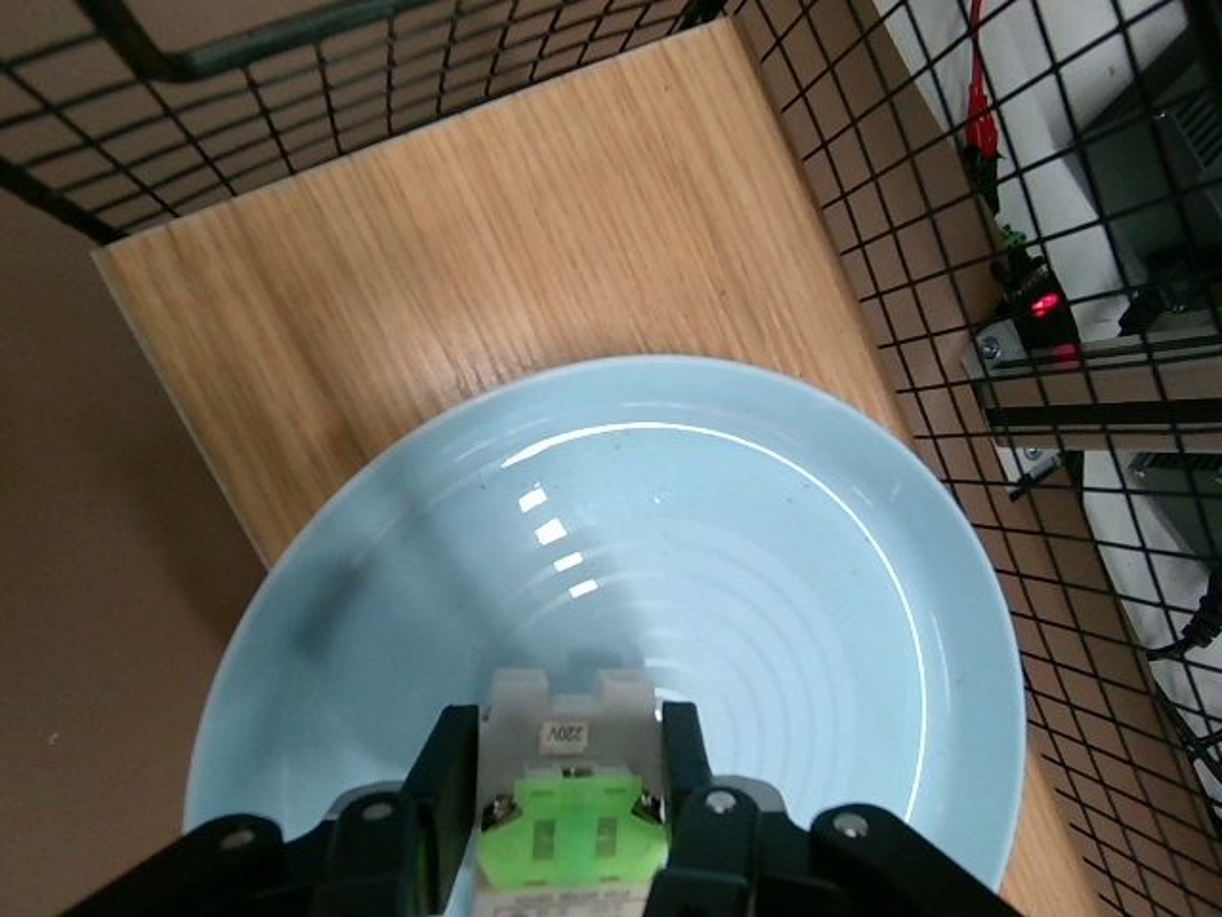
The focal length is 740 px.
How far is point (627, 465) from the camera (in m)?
0.170
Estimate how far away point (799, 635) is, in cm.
18.7
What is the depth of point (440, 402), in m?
0.165
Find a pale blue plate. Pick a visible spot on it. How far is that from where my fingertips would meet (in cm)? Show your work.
Where the fingertips would meet: at (570, 746), depth ≈ 16.4 cm
Pale blue plate: at (764, 574), depth ≈ 18.4 cm
Ahead = object depth - fingertip depth = 18.4 - 16.4 = 2.0 cm
Right of the fingertips ≈ 4.7 cm
Down from the fingertips ≈ -3.6 cm
Straight-line distance = √(ahead² + right² + down²) = √(2.0² + 4.7² + (-3.6)²) = 6.2 cm
